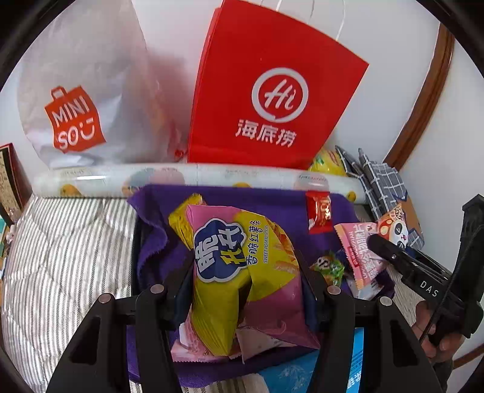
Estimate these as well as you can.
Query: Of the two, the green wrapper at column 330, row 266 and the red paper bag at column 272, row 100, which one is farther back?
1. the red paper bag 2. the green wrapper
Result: 1
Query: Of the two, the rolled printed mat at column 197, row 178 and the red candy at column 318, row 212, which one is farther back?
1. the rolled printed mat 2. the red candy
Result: 2
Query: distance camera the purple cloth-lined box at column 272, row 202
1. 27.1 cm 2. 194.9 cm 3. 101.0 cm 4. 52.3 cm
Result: 1
